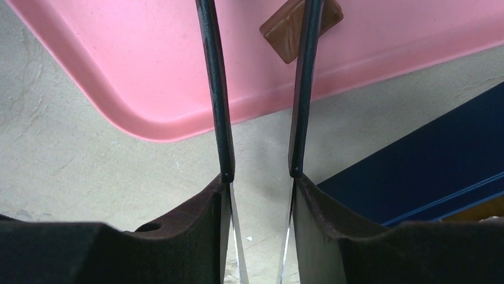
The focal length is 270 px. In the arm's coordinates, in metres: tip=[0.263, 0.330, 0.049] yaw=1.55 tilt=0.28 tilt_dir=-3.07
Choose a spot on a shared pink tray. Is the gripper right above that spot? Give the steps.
Shared pink tray: at (119, 36)
Where the gripper would land: (263, 136)
Offset right in the image: about -0.073 m
Offset up in the image: about 0.064 m
Image right, in the arm's axes = (cos(yaw), sin(yaw)) = (cos(1.55), sin(1.55)) = (0.021, 1.000)
Image up, in the arm's axes = (-sin(yaw), cos(yaw)) = (-1.000, 0.021)
Move = offset right * image right + offset up * image up = -0.073 * (0.021, 1.000) + 0.064 * (-1.000, 0.021) = (-0.066, -0.072) m
New position = tip + move = (0.263, 0.330) + (-0.066, -0.072) = (0.197, 0.258) m
Distance to move = sqrt((-0.066)^2 + (-0.072)^2) = 0.098 m
Lined up (within 0.02 m)? 0.098 >= 0.02, so no
